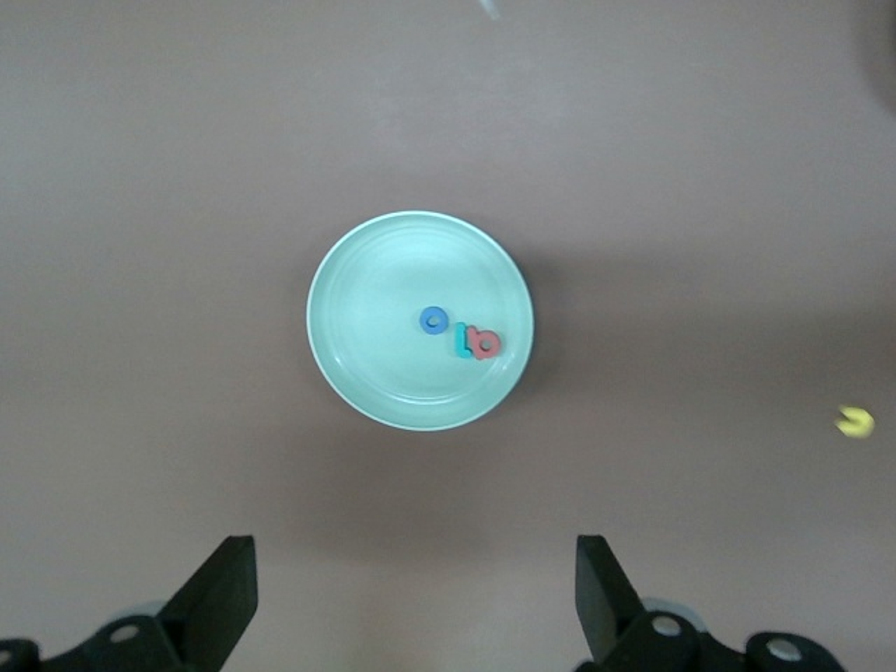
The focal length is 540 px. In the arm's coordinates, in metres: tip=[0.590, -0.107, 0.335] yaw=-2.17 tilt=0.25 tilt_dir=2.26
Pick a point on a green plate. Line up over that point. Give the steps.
Green plate: pixel (402, 265)
Spot straight below the gripper: (465, 290)
Offset right in the image ~ -0.055 m
Offset up in the image ~ 0.023 m
Image right, in the arm's axes = (cos(yaw), sin(yaw)) = (cos(-2.17), sin(-2.17)) = (-0.564, -0.826)
Image up, in the arm's axes = (-sin(yaw), cos(yaw)) = (0.826, -0.564)
Move = offset right * image right + offset up * image up = -0.055 * (-0.564, -0.826) + 0.023 * (0.826, -0.564) = (0.050, 0.032) m
Target = tip + move = (0.590, -0.107) + (0.050, 0.032) = (0.640, -0.075) m
Length of the move = sqrt(0.050**2 + 0.032**2) = 0.059 m
Lined up to begin with (within 0.02 m)? 0.059 >= 0.02, so no
